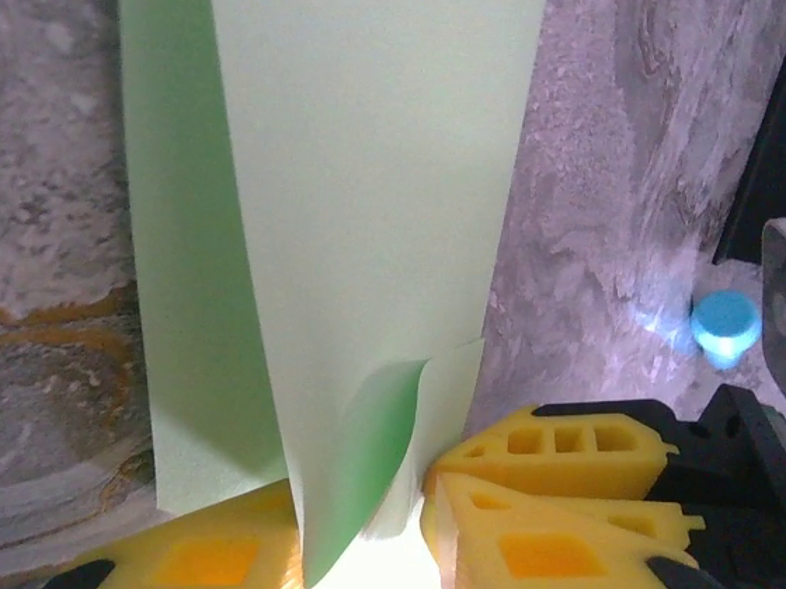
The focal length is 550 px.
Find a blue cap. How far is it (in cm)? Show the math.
Position in the image: (724, 321)
Edges: (700, 301), (748, 349)
Span in the image = √((748 − 700)² + (349 − 301)²) = 68 px
Real span ≈ 4.7 cm
Distance = focal length × real span ÷ span in the image = 550 × 4.7 ÷ 68 = 38.0 cm
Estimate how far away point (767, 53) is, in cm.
32.8
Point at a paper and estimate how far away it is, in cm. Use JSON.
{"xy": [376, 76], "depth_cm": 9.2}
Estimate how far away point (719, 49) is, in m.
0.25
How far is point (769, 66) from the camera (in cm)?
34.8
